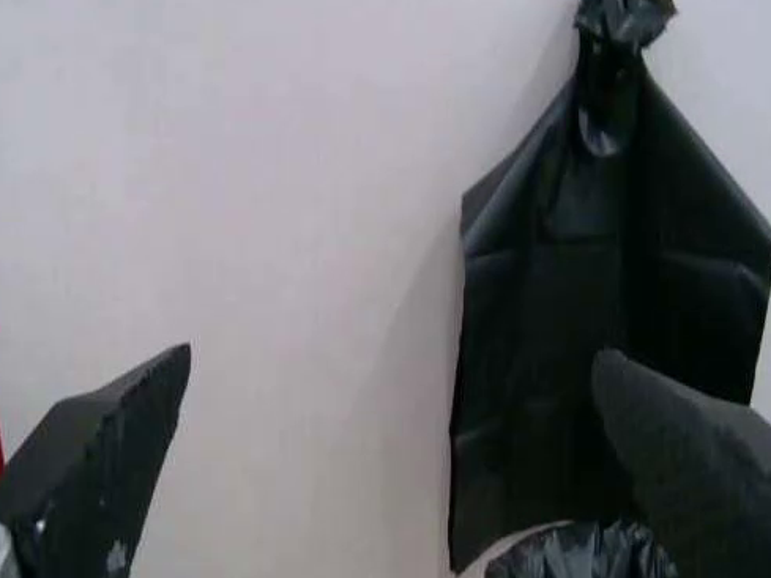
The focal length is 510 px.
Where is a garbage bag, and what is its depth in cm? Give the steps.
Pixel: (609, 235)
Edge pixels: (466, 272), (768, 288)
Size in the image = √((768 - 466)² + (288 - 272)²) = 302 px
True size ≈ 25.7 cm
Distance from the camera = focal length · true size / size in the image = 510 · 25.7 / 302 = 43.4 cm
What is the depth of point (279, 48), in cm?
46.6
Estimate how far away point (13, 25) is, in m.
0.464
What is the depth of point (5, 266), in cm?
51.0
